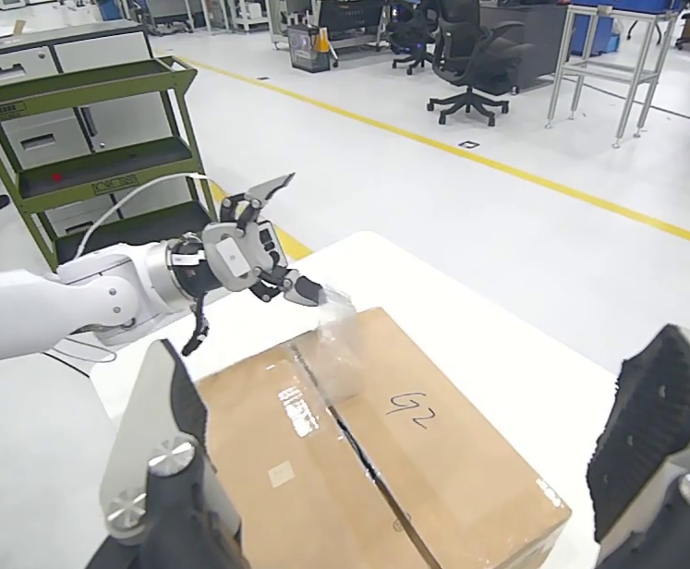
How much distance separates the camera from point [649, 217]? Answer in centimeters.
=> 215.0 centimeters
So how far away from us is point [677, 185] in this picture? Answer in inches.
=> 95.3 inches
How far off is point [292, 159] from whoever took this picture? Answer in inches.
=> 115.1 inches
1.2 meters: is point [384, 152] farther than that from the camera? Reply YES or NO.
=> YES
